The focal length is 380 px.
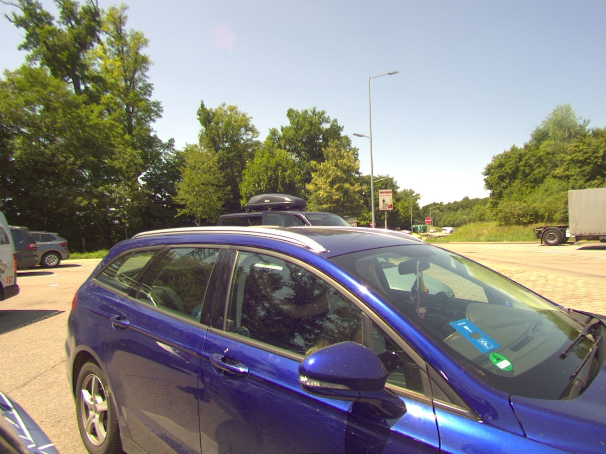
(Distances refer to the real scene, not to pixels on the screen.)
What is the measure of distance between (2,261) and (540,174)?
49489 mm

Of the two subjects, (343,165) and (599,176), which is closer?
(343,165)

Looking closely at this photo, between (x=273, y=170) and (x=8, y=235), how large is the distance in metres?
29.0

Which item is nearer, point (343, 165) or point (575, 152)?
point (343, 165)

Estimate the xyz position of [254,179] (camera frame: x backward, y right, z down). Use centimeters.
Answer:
(-3522, -444, -427)

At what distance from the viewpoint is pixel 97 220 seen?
88.4 ft

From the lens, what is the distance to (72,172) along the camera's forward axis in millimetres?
26904

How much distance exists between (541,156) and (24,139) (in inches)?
2091

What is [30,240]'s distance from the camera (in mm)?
13538

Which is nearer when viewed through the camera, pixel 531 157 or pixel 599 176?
pixel 599 176

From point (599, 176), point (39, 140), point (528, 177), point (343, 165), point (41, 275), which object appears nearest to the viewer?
point (41, 275)

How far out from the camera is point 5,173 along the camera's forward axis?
24.3 metres

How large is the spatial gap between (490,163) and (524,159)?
16.6ft

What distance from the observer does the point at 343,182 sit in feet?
79.8

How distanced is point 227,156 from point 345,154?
2701cm

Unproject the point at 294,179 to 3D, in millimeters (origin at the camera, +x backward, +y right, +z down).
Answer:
(-37289, -812, -4608)

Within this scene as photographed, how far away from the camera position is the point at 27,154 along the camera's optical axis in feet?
75.1

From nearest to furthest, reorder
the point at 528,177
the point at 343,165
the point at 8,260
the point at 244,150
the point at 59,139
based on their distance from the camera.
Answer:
the point at 8,260
the point at 343,165
the point at 59,139
the point at 528,177
the point at 244,150

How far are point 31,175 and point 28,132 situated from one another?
2.75m

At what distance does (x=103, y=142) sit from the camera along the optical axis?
28689mm

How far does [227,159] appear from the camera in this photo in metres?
43.9

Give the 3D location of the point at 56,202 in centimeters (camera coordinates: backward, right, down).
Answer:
(-2908, -1852, -181)

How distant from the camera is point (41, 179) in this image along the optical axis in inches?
1017
